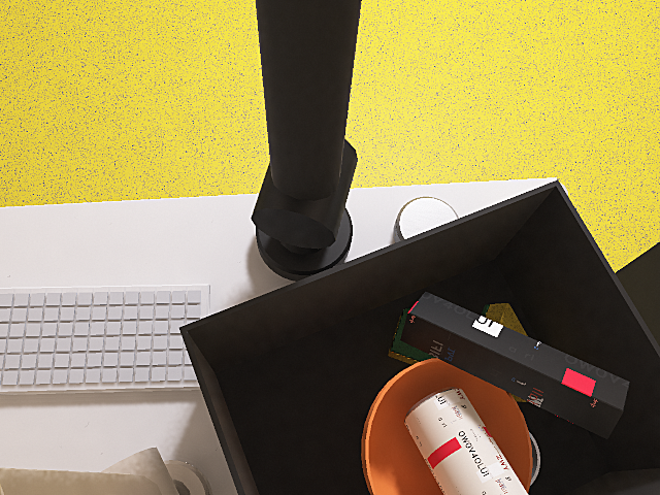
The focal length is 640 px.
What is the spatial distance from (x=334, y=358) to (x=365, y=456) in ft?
0.759

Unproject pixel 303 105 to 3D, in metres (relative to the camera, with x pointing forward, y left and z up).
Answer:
(0.498, 0.020, 0.110)

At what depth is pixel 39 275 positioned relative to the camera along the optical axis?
814 millimetres

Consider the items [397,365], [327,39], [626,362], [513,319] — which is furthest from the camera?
[397,365]

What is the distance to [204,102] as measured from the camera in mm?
1648

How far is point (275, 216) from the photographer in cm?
67.1

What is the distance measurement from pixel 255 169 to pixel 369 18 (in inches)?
22.14

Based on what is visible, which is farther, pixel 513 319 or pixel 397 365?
pixel 397 365

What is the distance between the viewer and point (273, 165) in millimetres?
625

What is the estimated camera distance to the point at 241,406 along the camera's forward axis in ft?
2.511

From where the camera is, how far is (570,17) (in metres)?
1.808

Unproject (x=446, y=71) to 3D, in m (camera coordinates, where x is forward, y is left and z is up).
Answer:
(1.720, -0.311, 0.471)

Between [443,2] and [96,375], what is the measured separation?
57.86 inches

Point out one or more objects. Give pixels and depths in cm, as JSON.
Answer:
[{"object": "keyboard", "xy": [98, 338], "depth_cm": 77.2}, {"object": "box", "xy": [517, 364], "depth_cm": 57.4}]

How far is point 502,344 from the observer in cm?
59.0

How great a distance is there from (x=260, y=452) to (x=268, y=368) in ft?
0.320

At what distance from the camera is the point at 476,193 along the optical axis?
0.887 metres

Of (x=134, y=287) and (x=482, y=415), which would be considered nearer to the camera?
(x=482, y=415)
